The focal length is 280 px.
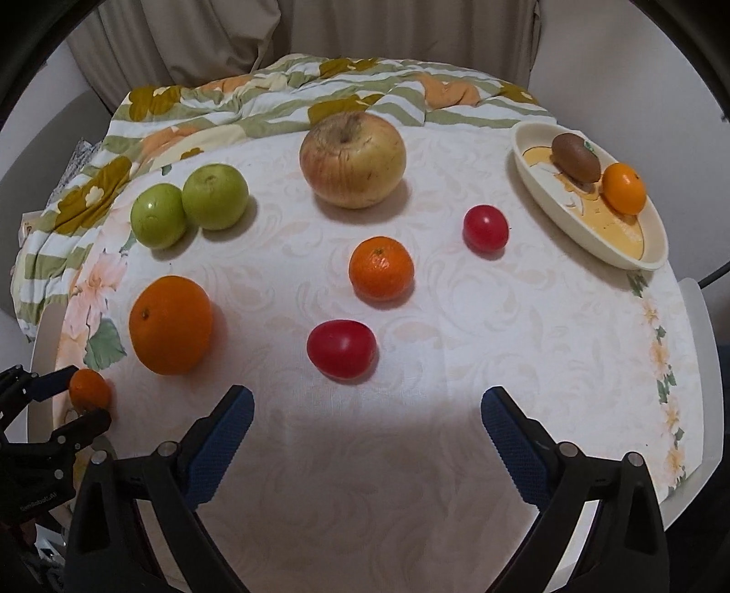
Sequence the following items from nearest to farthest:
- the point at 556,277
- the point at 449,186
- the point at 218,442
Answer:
the point at 218,442, the point at 556,277, the point at 449,186

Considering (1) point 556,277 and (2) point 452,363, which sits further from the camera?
(1) point 556,277

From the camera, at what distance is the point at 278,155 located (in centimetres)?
23.3

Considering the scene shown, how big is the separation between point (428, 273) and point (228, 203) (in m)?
0.145

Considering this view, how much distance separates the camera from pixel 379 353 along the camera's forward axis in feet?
0.502

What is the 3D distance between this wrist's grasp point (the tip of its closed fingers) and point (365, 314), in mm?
49

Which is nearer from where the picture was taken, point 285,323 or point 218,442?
point 218,442

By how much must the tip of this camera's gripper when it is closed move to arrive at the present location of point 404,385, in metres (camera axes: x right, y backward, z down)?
(0.020, -0.016, 0.003)

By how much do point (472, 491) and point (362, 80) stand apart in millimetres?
1022

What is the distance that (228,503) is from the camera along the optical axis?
0.385ft

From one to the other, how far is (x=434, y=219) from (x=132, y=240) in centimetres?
28.4

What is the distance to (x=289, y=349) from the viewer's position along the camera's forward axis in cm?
15.5

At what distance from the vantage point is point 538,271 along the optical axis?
17.2 cm

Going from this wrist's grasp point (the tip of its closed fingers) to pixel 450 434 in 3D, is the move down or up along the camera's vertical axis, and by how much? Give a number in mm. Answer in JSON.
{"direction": "down", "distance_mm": 28}

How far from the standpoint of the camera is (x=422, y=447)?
13.1cm

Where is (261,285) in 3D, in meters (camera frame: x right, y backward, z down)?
(-0.067, -0.173, -0.017)

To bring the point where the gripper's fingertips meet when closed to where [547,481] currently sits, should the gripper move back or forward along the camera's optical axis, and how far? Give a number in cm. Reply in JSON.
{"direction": "back", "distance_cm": 7.4}

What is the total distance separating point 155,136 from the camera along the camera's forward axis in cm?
54.5

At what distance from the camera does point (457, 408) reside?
0.138m

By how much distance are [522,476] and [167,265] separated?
25.8 cm

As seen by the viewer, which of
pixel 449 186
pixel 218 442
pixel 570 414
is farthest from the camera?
pixel 449 186

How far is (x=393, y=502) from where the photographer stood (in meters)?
0.119

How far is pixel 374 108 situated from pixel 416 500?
2.036 ft

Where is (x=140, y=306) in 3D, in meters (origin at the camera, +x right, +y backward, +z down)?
(-0.128, -0.121, -0.003)

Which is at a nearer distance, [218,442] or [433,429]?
[218,442]

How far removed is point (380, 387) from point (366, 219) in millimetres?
116

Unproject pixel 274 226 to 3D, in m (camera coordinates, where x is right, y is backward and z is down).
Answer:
(-0.067, -0.193, -0.063)
